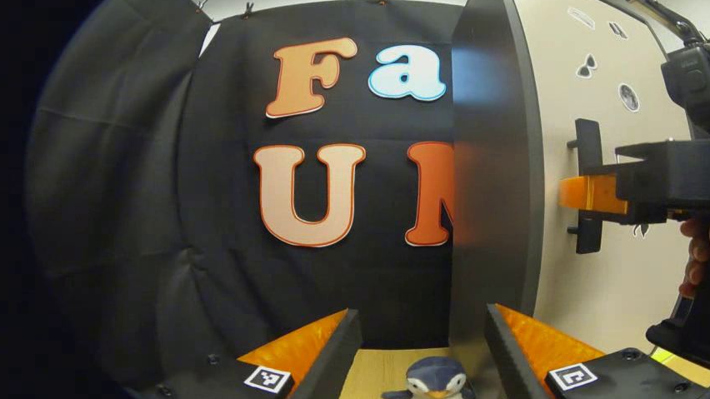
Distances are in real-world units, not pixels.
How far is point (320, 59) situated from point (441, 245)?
0.714 m

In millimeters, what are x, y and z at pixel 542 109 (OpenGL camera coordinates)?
(177, 102, -197)

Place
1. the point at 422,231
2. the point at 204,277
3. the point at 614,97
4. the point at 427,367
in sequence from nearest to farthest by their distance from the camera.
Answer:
the point at 614,97
the point at 427,367
the point at 422,231
the point at 204,277

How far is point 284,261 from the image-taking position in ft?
2.330

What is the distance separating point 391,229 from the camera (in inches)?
25.72

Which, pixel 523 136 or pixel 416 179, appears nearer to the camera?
pixel 523 136

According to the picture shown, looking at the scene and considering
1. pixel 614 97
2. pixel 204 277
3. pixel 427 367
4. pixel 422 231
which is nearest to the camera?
pixel 614 97

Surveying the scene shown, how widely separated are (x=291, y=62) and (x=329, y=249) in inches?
25.35

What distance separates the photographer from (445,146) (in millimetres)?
621

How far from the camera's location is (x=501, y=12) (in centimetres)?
21.5

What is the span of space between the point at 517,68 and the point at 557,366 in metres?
0.290

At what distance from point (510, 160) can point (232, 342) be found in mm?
1006

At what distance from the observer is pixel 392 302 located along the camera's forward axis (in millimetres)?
660

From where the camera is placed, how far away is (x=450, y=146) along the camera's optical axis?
62.2 centimetres

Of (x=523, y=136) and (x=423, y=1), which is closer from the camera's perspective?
(x=523, y=136)

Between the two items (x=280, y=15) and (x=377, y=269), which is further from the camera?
(x=280, y=15)

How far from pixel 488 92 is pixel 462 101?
5.79 inches

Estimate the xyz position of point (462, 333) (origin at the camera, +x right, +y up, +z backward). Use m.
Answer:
(0.186, -0.293, -0.413)

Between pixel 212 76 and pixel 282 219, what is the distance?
636mm

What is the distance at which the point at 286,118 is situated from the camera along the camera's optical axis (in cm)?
70.8

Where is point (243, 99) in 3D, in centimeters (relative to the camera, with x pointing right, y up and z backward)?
(-37.1, 34.4, -73.9)

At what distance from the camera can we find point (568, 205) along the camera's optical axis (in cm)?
17.2

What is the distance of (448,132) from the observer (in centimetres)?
64.3
